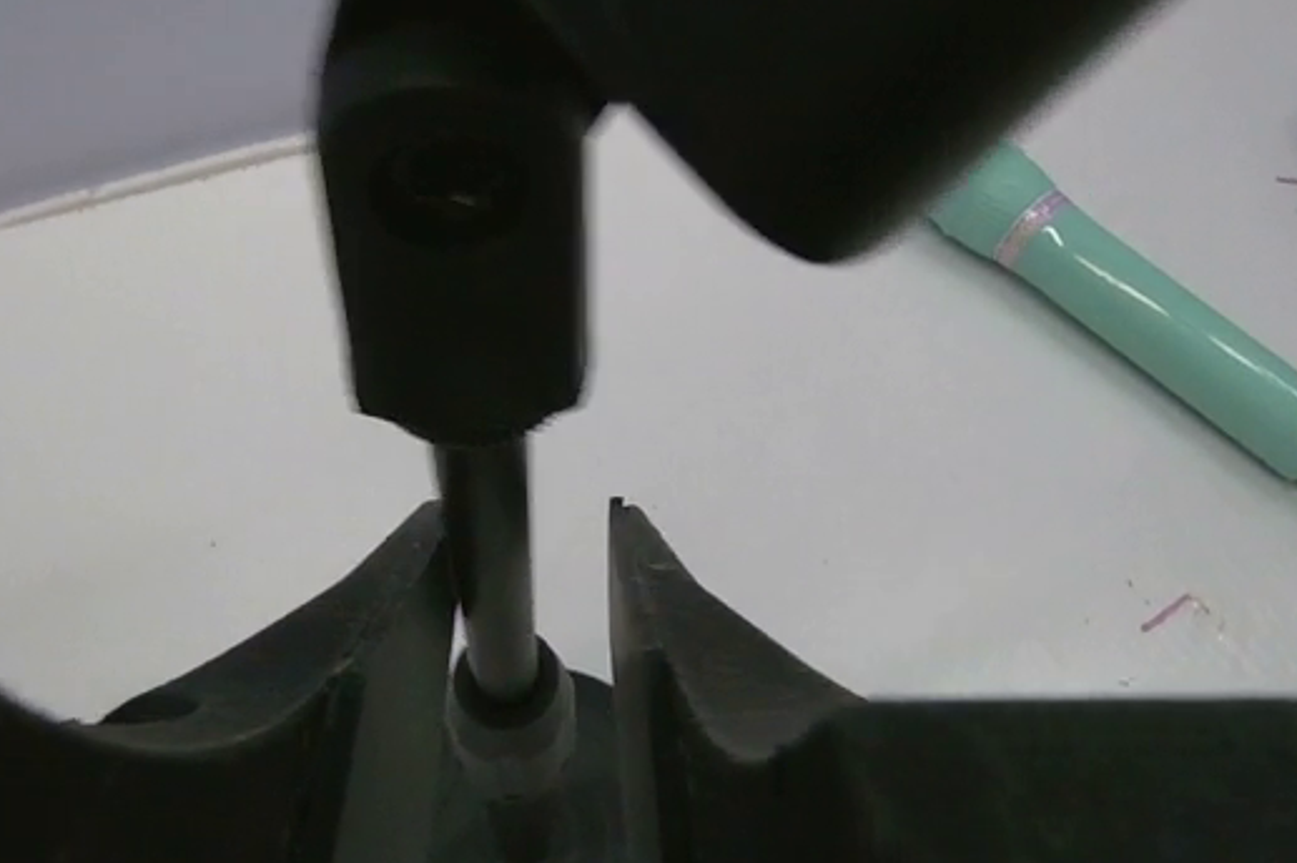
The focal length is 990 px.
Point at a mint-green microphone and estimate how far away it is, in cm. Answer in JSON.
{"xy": [1004, 209], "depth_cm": 40.5}
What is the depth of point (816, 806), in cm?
3.8
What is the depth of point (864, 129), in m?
0.06
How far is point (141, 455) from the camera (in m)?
0.37
